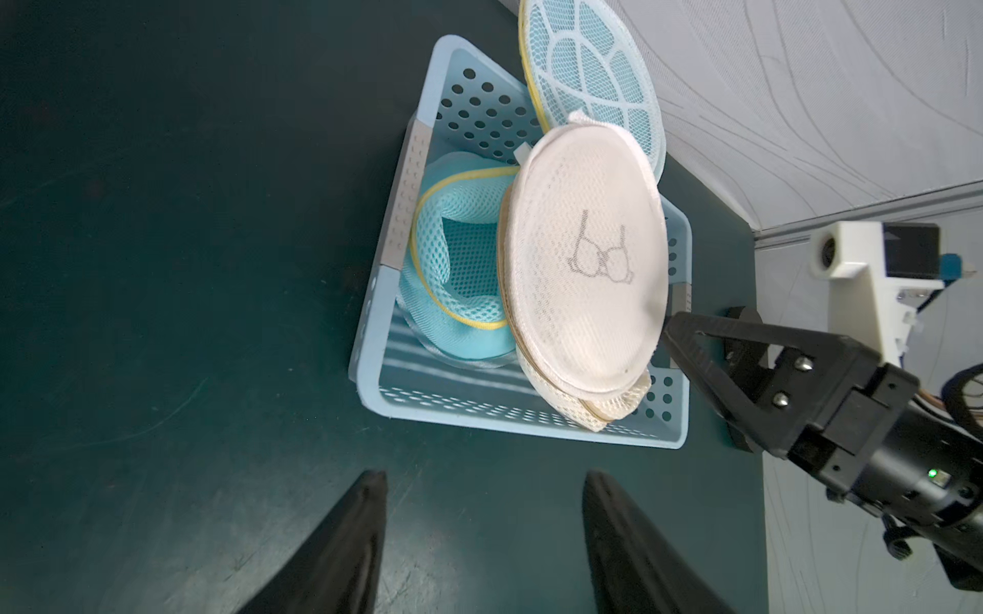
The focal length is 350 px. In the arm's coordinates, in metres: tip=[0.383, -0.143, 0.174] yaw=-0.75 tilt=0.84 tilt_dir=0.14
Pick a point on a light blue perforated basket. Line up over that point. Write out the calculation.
Light blue perforated basket: pixel (411, 372)
Going straight down, the gripper lands at: (343, 412)
Error right in the picture ~ 0.045 m
Error up in the picture ~ 0.024 m
Picture right, in the arm's axes = (cos(yaw), sin(yaw)) = (cos(-0.75), sin(-0.75)) = (0.732, -0.682)
Picture up, in the arm's axes = (-sin(yaw), cos(yaw)) = (0.682, 0.732)
Move = error right * picture right + error up * picture up = 0.045 * (0.732, -0.682) + 0.024 * (0.682, 0.732) = (0.049, -0.013) m
Goal = tip + move = (0.383, -0.143) + (0.049, -0.013) = (0.432, -0.156) m
Length of the move = sqrt(0.049**2 + (-0.013)**2) = 0.051 m
Lined up already (within 0.02 m)? 0.051 >= 0.02, so no
